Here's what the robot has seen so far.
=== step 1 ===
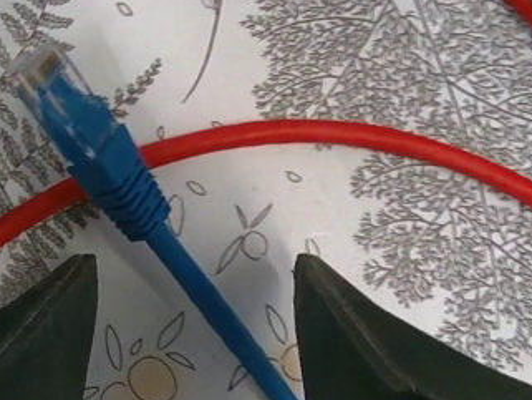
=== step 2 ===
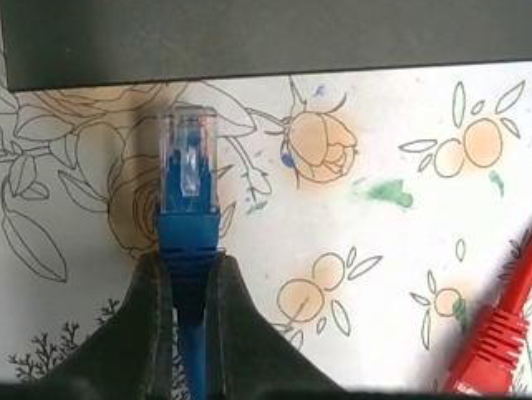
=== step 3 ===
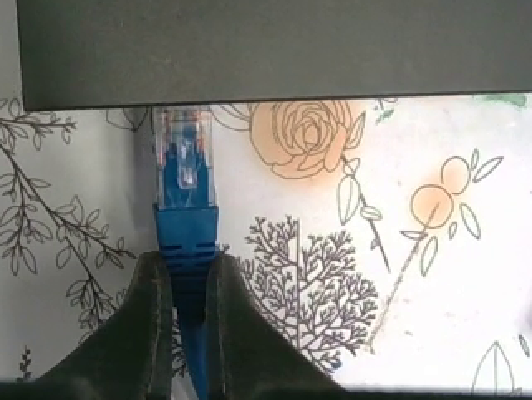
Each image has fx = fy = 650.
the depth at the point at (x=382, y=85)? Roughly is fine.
5 inches.
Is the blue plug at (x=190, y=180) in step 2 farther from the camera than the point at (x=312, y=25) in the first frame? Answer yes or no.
No.
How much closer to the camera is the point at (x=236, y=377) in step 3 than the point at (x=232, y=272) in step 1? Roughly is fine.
3 inches.
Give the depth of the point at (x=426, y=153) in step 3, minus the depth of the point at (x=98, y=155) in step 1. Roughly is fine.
2 inches.
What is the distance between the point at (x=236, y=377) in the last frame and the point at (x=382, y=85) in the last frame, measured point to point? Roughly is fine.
3 inches.
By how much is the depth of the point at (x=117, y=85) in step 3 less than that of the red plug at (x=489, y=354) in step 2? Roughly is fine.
2 inches.
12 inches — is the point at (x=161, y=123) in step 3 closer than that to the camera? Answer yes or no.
Yes.
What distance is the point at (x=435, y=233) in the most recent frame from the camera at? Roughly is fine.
7 inches.
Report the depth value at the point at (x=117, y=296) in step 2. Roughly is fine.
6 inches.
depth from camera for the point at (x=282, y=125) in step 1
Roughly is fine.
6 inches.
